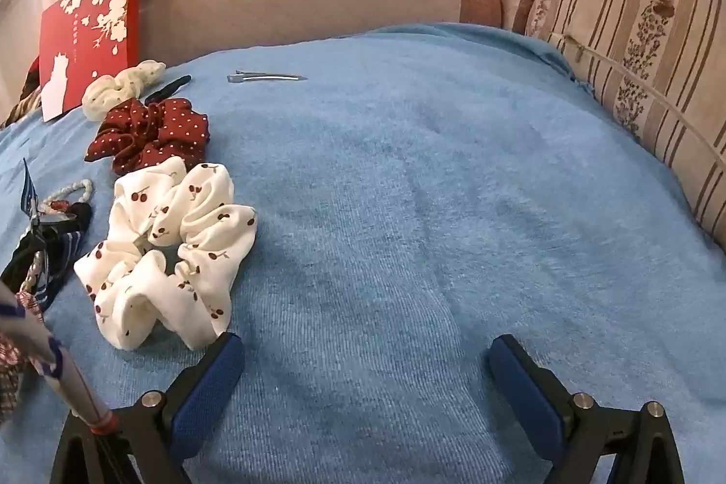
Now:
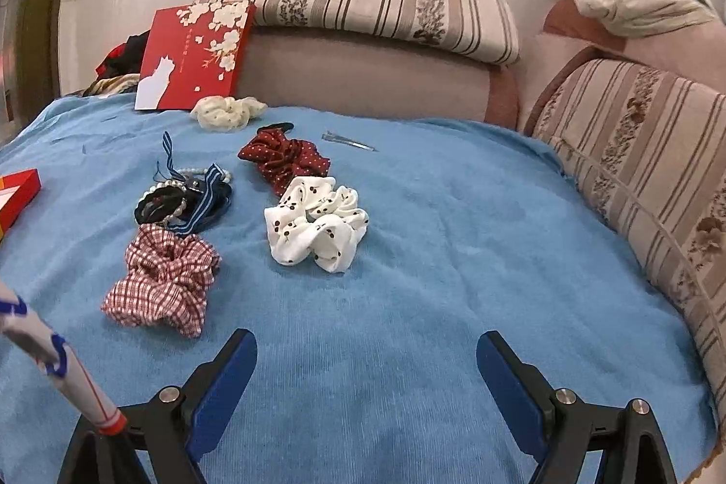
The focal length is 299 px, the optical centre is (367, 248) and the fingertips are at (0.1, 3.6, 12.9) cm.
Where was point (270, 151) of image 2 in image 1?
[118, 136]
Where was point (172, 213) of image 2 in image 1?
[30, 273]
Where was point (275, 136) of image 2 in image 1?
[127, 111]
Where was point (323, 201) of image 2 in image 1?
[155, 215]
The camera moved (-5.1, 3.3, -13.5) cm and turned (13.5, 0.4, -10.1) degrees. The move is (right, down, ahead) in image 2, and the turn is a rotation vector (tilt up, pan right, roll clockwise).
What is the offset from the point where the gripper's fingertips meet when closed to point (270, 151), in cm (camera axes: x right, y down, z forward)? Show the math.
Same point in image 1: (118, 136)
Lens distortion: too large to triangulate
Estimated depth ≈ 28.2 cm
Right of the camera ≈ -9.8 cm
Down from the camera ≈ -9.9 cm
Offset = (right, down, depth) - fingertips = (-9.8, -9.9, 28.2) - (0.1, 3.6, 12.9) = (-9.9, -13.5, 15.3) cm
Between the fingers? no
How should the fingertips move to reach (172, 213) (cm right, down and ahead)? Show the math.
Same point in image 1: (30, 273)
Lens distortion: too large to triangulate
Estimated depth ≈ 22.8 cm
Right of the camera ≈ -17.6 cm
Down from the camera ≈ -3.2 cm
Offset = (right, down, depth) - fingertips = (-17.6, -3.2, 22.8) - (0.1, 3.6, 12.9) = (-17.7, -6.8, 9.9) cm
Between the fingers? no
